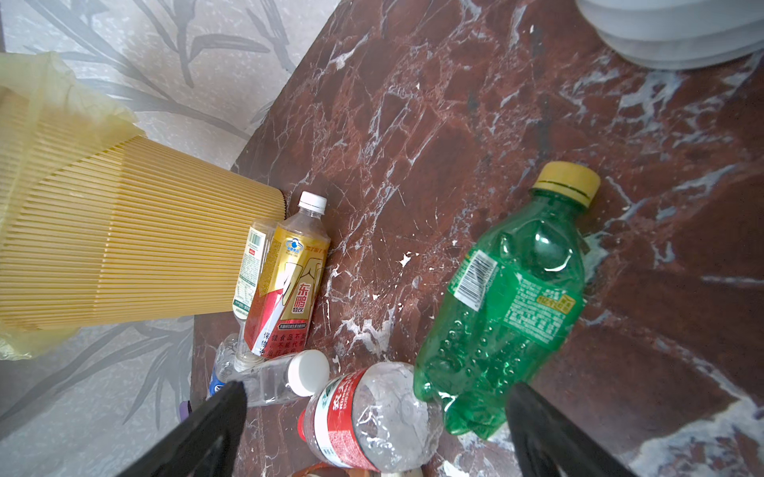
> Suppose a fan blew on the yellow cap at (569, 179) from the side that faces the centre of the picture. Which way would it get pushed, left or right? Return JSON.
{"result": "right"}
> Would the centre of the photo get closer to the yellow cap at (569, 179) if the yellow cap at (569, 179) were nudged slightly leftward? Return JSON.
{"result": "yes"}
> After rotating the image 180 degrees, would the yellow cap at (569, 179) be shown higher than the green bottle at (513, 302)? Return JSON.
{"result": "no"}
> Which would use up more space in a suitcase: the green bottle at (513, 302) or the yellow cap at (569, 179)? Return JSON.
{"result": "the green bottle"}
